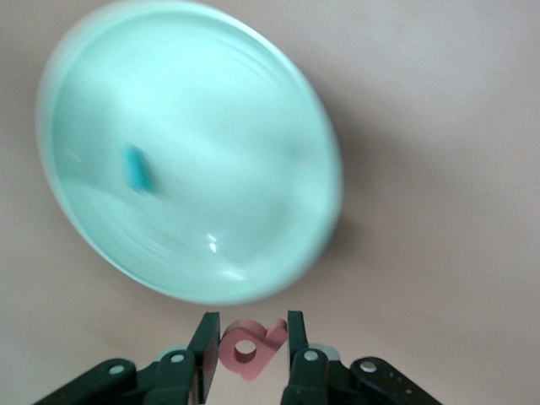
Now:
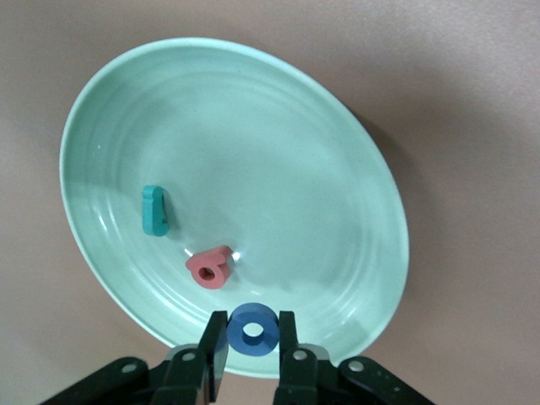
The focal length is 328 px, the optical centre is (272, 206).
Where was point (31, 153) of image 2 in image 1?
[12, 136]
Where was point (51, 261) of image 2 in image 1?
[36, 242]
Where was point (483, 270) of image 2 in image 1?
[399, 174]
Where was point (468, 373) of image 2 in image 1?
[406, 268]
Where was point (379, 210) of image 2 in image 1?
[312, 132]
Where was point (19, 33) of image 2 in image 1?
out of view
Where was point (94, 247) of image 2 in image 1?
[79, 209]
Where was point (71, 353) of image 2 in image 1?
[60, 338]
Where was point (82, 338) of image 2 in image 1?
[70, 318]
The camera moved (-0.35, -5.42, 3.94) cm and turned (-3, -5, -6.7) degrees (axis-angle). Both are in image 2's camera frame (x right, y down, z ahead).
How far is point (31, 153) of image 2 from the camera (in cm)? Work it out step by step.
Same point in image 1: (12, 136)
Lens distortion: small
With the camera's turn undone = (12, 136) rotated by (3, 5, 6.7) degrees = (63, 96)
Parallax in y = 96 - 153 = -57 px
Pixels from centre = 96 - 206 = -110 px
Depth = (focal length * move down - pixels from centre * move ahead) / parallax = (328 * (-5.42) - (-110) * 3.94) / (-57) = (-1777.76 - (-433.4)) / (-57) = -1344.36 / (-57) = 23.6 cm
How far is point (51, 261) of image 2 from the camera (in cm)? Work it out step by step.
Same point in image 1: (36, 242)
Lens distortion: small
With the camera's turn undone = (36, 242) rotated by (3, 5, 6.7) degrees = (76, 199)
Parallax in y = 199 - 261 = -62 px
Pixels from centre = 199 - 206 = -7 px
Depth = (focal length * move down - pixels from centre * move ahead) / parallax = (328 * (-5.42) - (-7) * 3.94) / (-62) = (-1777.76 - (-27.58)) / (-62) = -1750.18 / (-62) = 28.2 cm
